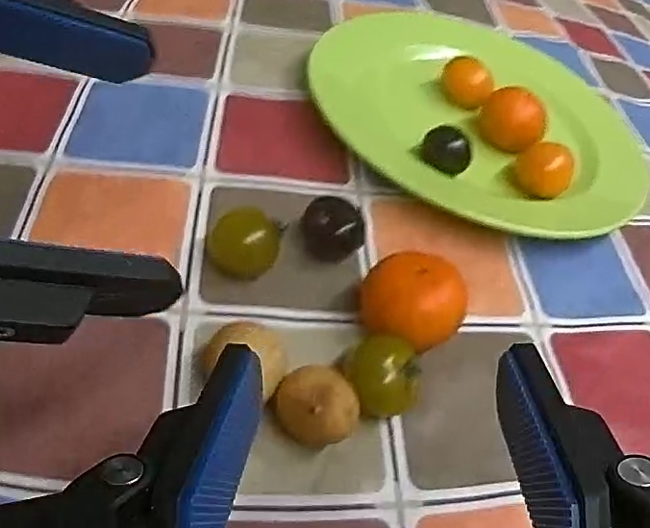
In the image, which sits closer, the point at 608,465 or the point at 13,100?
the point at 608,465

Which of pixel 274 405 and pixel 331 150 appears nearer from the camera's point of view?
pixel 274 405

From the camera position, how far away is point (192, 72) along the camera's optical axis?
0.33 meters

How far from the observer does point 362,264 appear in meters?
0.26

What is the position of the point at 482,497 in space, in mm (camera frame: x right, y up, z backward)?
(54, -84, -194)

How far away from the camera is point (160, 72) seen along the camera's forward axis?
31.9 cm

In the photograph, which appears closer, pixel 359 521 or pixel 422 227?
pixel 359 521

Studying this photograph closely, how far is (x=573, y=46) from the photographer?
47.8cm

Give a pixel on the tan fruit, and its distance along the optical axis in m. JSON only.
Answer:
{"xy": [317, 404], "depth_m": 0.183}

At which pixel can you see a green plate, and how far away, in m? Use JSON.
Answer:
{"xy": [370, 54], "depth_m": 0.355}

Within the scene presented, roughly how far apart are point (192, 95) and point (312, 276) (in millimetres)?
134

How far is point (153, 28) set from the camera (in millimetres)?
349

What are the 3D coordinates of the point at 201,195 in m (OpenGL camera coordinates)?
(-0.056, 0.030, -0.263)

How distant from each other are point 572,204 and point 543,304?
2.66 inches

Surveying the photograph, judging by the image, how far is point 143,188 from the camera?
0.846 ft

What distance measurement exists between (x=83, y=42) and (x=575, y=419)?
138mm

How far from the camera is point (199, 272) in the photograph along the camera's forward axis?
23.6 centimetres

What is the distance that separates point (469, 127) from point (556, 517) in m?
0.29

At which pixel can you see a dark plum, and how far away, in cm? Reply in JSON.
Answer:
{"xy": [332, 229], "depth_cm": 24.0}

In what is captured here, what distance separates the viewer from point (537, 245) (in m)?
0.29
